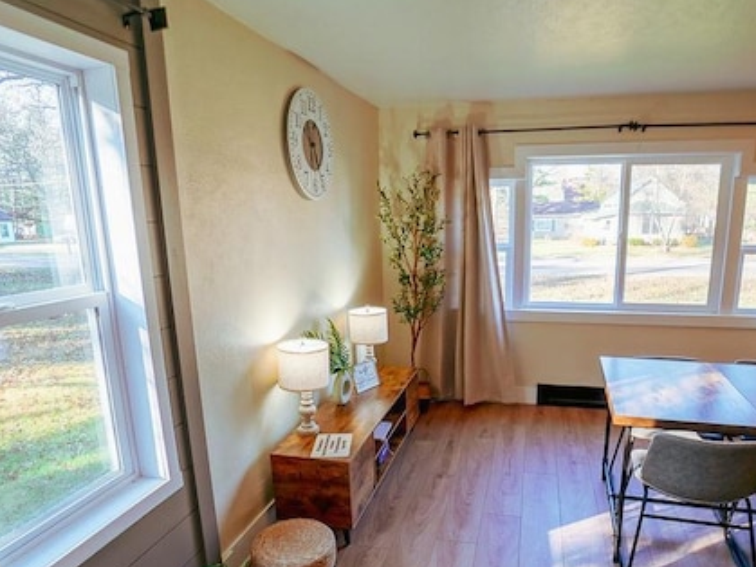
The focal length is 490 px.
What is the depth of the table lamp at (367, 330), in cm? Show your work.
Opposite edges: (367, 305), (367, 360)
Real span ≈ 34.6 cm
Span in the image = 360 - 305 = 55 px
Depth = focal length × real span / span in the image = 490 × 34.6 / 55 = 308.3 cm
